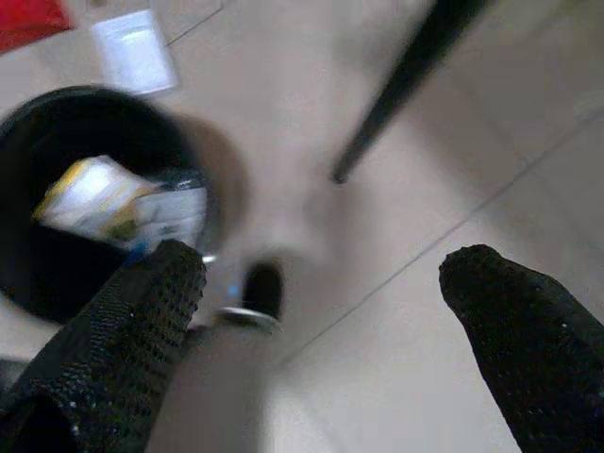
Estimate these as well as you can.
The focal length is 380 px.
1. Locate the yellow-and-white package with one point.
column 90, row 197
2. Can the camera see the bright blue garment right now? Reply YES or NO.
NO
